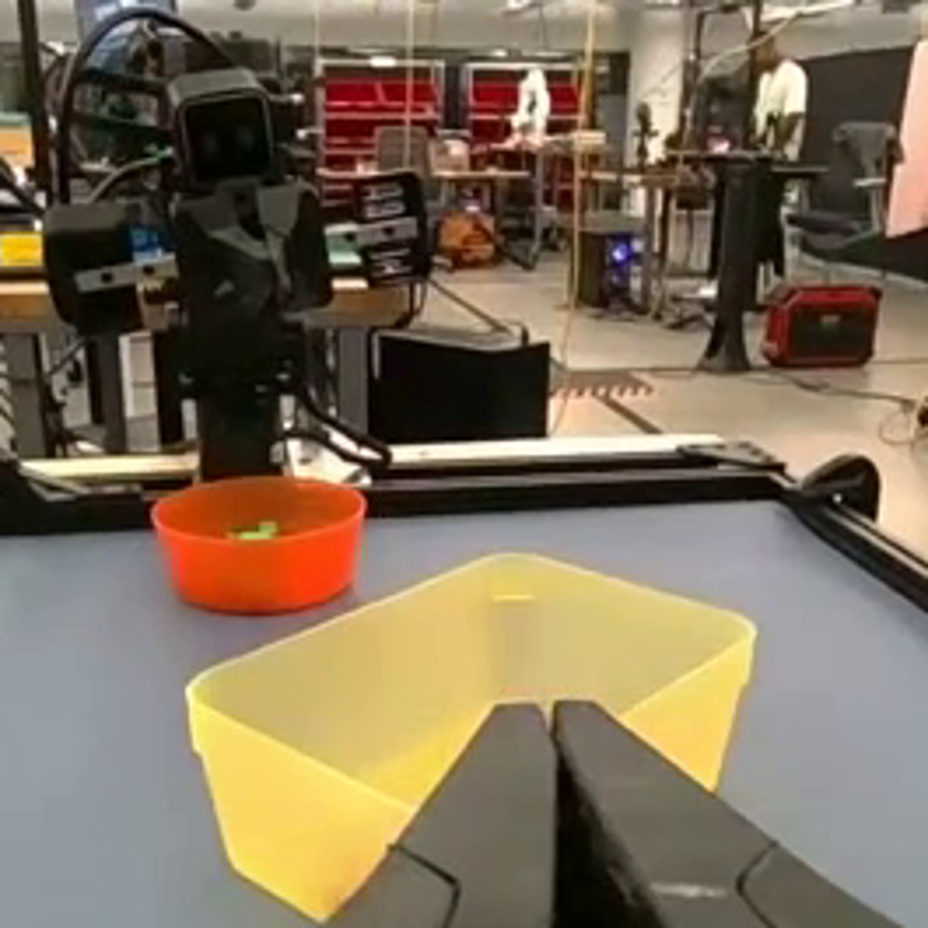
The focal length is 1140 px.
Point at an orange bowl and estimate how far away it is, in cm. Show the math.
Position in the image: (253, 562)
Edges: (159, 541), (358, 541)
Apparent span = 358 − 159 = 199 px
Actual span ≈ 10.6 cm
Depth = focal length × actual span / apparent span = 1140 × 10.6 / 199 = 60.7 cm
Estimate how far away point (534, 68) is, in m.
5.200
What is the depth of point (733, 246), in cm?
520.5
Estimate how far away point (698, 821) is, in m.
0.079
